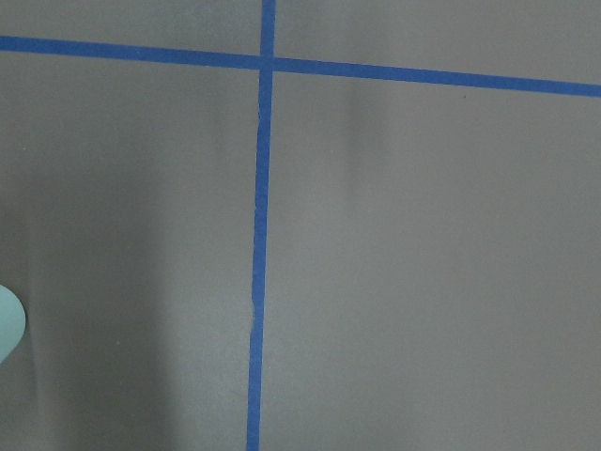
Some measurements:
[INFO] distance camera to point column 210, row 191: 33.0 cm
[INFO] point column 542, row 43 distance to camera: 35.9 cm
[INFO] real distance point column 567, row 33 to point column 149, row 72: 34.1 cm
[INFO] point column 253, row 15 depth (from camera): 32.4 cm
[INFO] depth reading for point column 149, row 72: 31.6 cm
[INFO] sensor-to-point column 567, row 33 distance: 36.2 cm
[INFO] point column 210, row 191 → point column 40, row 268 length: 13.5 cm
